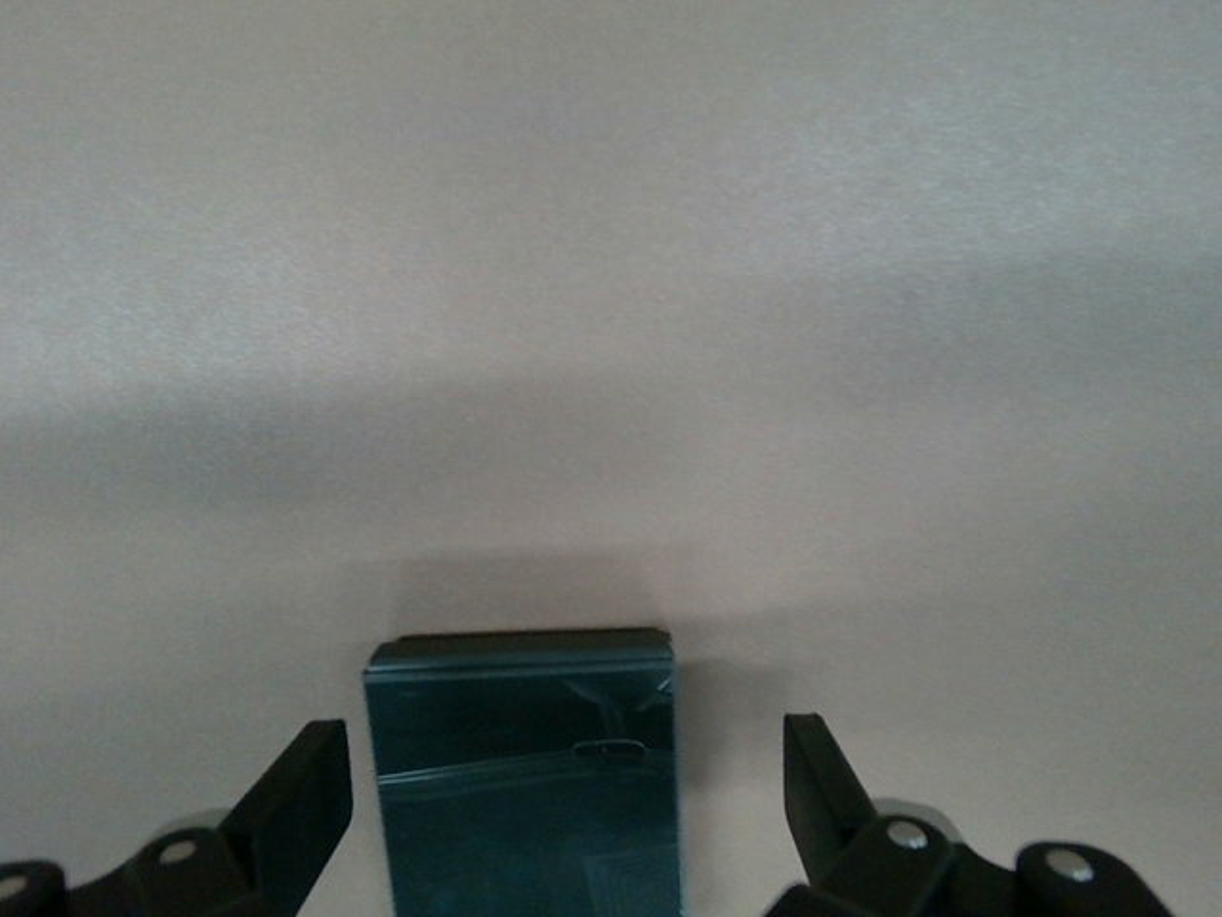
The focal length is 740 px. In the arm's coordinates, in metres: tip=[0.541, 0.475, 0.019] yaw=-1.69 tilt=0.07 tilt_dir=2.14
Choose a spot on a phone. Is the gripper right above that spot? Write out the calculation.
Phone: at (526, 763)
Spot straight below the gripper: (567, 730)
Offset right in the picture ≈ -0.008 m
Offset up in the picture ≈ -0.003 m
Picture right, in the arm's axes = (cos(yaw), sin(yaw)) = (cos(-1.69), sin(-1.69)) = (-0.119, -0.993)
Picture up, in the arm's axes = (-sin(yaw), cos(yaw)) = (0.993, -0.119)
Move = offset right * picture right + offset up * picture up = -0.008 * (-0.119, -0.993) + (-0.003) * (0.993, -0.119) = (-0.002, 0.008) m
New position = tip + move = (0.541, 0.475) + (-0.002, 0.008) = (0.539, 0.483) m
Length of the move = sqrt((-0.002)^2 + 0.008^2) = 0.008 m
Lined up (within 0.02 m)? 0.008 < 0.02, so yes
